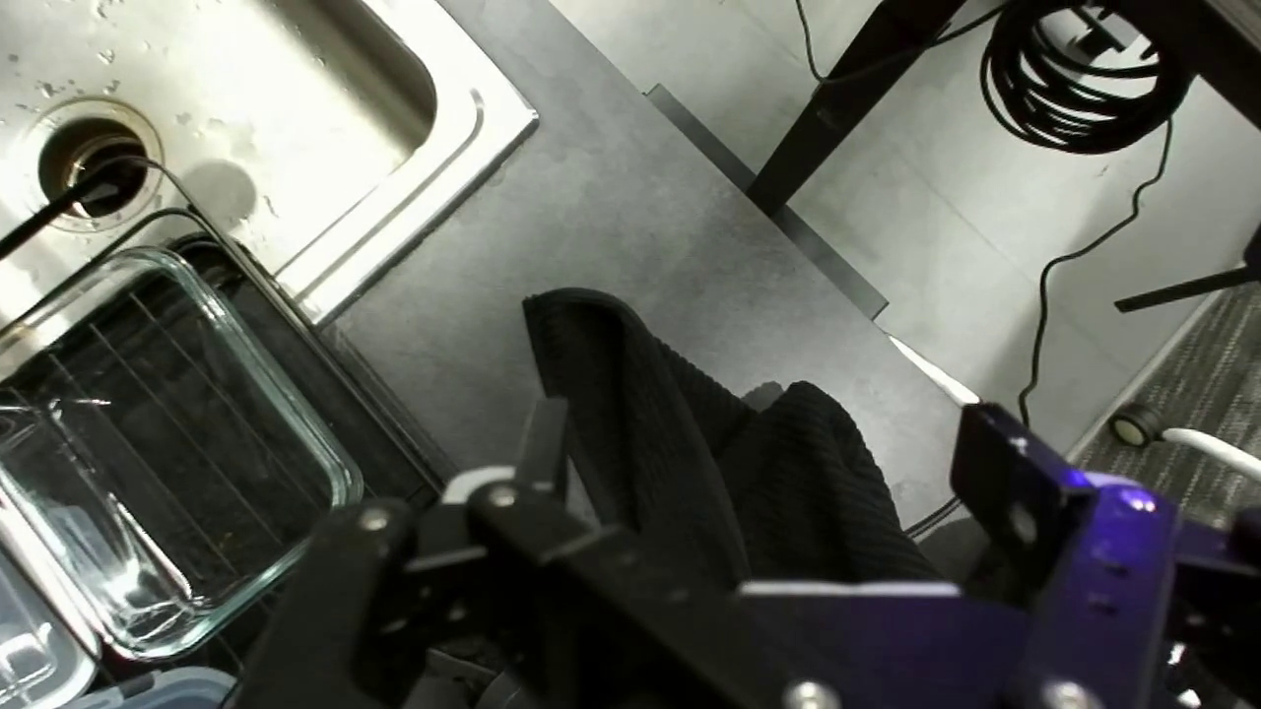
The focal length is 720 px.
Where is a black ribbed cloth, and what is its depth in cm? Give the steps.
Location: (746, 488)
Endpoints: (543, 386), (918, 551)
Apparent size = √((918 - 543)² + (551 - 386)²) = 410 px
Physical size ≈ 23.6 cm
Distance = focal length × physical size / apparent size = 720 × 23.6 / 410 = 41.4 cm
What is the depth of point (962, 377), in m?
1.451
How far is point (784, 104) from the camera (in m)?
1.429
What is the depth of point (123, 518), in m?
0.388
